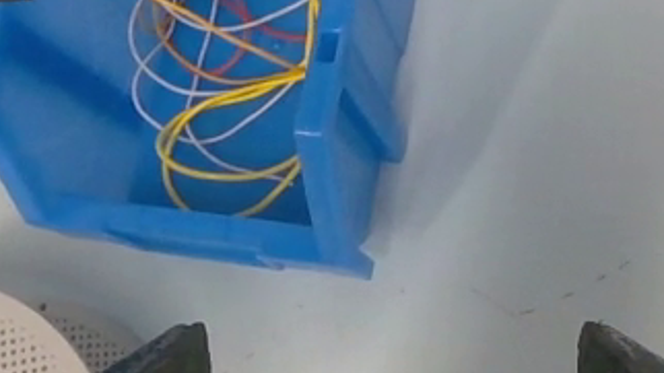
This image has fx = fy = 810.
Give me the range from the camera to the blue bin at x=50, y=116. Round it. Answer in a sentence.

Looking through the camera, the blue bin at x=50, y=116 is about 34 cm away.

How far to the left or right of where the gripper is pointing is the blue bin at x=50, y=116? Round it. Answer in a sentence.

With respect to the gripper tips, the lateral displacement of the blue bin at x=50, y=116 is 15 cm left.

